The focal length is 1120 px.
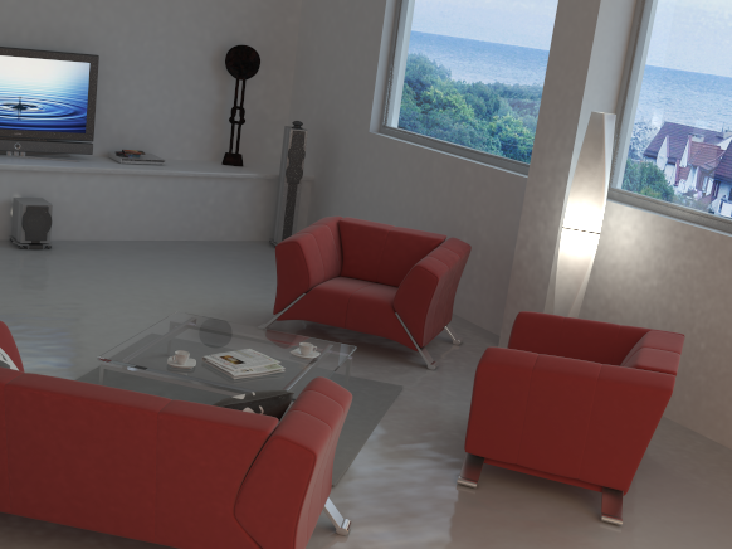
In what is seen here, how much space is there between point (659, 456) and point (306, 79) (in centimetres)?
579

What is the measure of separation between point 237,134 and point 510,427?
6.08 meters

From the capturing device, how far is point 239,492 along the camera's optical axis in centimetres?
407

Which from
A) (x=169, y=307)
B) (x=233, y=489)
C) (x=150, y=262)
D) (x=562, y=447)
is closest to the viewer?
(x=233, y=489)

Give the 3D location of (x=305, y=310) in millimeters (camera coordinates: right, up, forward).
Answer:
(-415, -244, 7547)

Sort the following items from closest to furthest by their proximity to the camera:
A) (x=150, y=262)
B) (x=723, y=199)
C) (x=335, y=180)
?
(x=723, y=199) < (x=150, y=262) < (x=335, y=180)

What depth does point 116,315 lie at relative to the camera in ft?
25.0

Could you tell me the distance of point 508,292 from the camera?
803 centimetres

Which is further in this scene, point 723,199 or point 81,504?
point 723,199

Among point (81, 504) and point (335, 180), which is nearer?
point (81, 504)

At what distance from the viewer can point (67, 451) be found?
13.4ft

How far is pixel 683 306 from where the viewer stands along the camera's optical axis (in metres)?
6.95

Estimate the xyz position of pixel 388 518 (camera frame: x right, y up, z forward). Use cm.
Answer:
(10, -112, 508)

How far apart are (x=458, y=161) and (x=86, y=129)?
3.38 metres

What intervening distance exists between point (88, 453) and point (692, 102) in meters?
4.59

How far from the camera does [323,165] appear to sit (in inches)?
417

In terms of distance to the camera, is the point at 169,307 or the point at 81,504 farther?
the point at 169,307

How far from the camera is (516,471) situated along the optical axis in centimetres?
585

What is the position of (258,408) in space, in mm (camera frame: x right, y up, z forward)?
(-421, -524, 4327)

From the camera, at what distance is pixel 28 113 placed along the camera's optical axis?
31.3 feet

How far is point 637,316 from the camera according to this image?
23.9 feet

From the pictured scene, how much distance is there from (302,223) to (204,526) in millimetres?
6880

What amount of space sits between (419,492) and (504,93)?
13.3 ft
